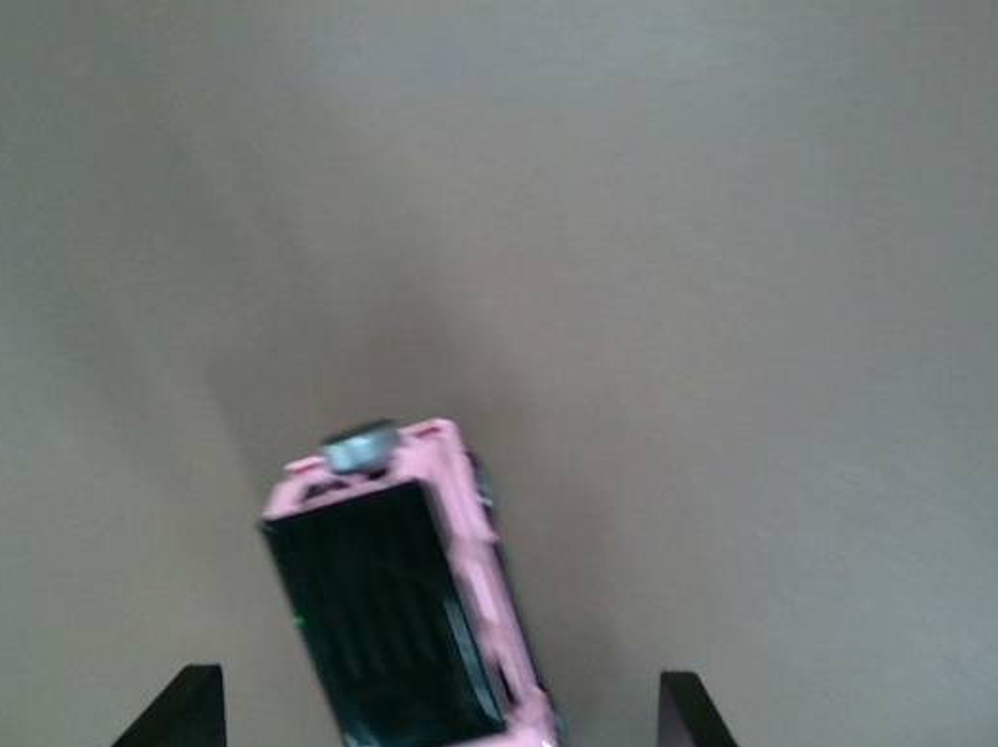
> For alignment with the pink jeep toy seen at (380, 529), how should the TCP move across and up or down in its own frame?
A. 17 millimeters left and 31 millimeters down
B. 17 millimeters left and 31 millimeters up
B.
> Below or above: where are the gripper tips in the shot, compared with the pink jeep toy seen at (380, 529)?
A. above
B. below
B.
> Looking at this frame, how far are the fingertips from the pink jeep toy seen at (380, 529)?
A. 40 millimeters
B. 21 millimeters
A.
